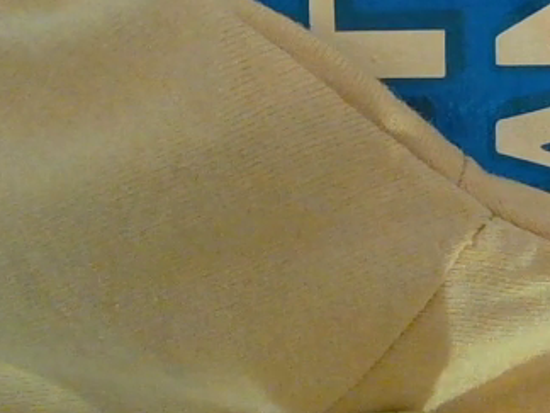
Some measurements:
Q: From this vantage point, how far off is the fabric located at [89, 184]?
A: Around 9.0 centimetres.
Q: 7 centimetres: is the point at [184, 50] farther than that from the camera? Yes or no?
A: Yes.
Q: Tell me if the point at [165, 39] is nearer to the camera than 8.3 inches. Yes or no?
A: Yes.
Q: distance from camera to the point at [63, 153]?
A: Around 9.2 centimetres.
